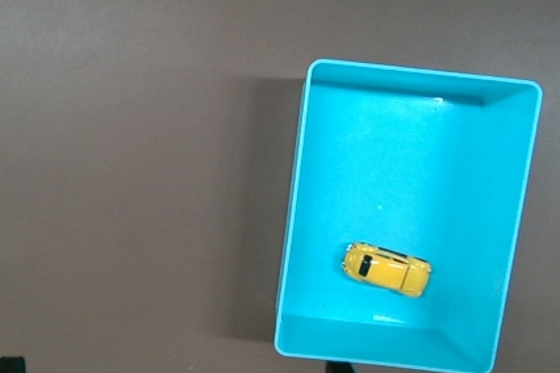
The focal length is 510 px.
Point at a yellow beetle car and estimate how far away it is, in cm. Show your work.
Pixel: (372, 264)
Edge pixels: (345, 256), (427, 281)
Span in the image = √((427 - 345)² + (281 - 256)²) = 86 px
Actual span ≈ 10.1 cm
Distance from the camera = focal length · actual span / span in the image = 510 · 10.1 / 86 = 59.9 cm
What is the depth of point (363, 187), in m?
0.631
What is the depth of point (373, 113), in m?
0.621
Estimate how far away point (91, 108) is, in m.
0.634
